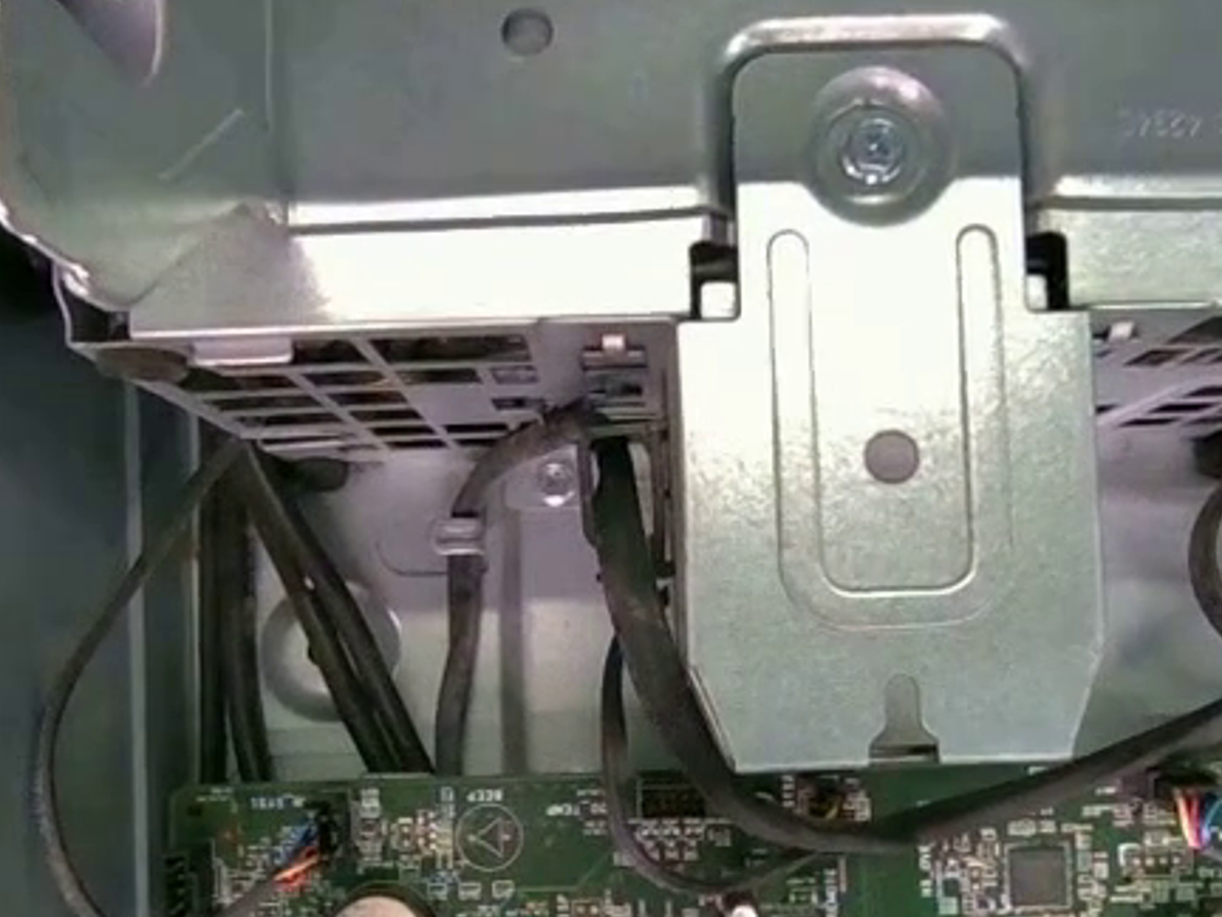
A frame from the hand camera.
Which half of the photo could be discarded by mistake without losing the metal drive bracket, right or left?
left

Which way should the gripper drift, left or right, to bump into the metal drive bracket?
right

